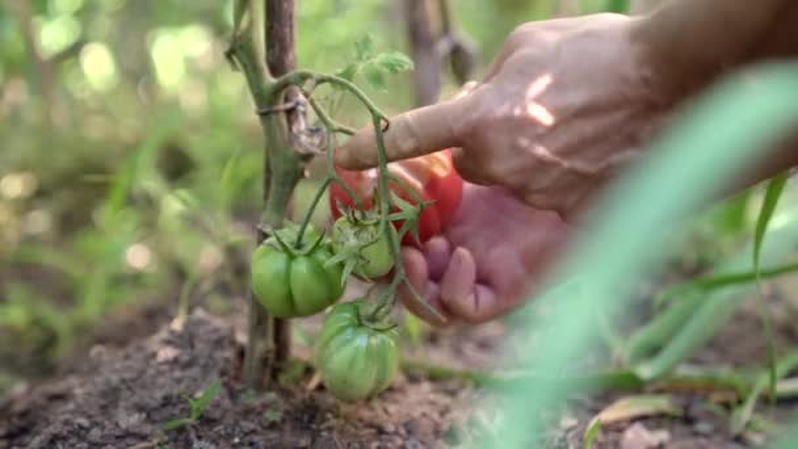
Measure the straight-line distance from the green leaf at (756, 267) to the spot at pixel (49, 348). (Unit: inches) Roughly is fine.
19 inches
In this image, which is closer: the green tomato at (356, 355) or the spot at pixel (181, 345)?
the green tomato at (356, 355)
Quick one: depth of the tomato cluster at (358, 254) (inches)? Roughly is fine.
26 inches
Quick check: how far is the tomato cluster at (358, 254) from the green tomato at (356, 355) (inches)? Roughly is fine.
2 inches
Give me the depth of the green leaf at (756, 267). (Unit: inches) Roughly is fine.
27 inches
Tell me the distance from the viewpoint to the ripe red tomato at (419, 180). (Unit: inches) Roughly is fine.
28 inches
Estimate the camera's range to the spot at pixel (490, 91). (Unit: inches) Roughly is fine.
27 inches
